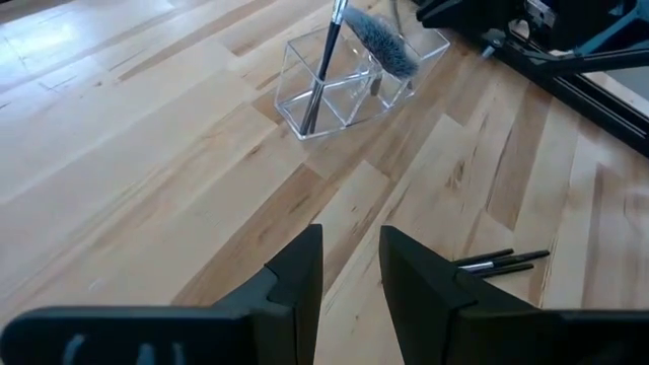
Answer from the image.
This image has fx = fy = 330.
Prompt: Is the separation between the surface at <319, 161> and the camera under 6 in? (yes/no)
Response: No

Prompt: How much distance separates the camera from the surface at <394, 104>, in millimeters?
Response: 399 mm

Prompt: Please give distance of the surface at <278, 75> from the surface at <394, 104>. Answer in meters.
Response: 0.143 m

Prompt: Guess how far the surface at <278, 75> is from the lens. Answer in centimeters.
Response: 36.8 cm

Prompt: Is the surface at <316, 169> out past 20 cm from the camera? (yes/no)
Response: Yes

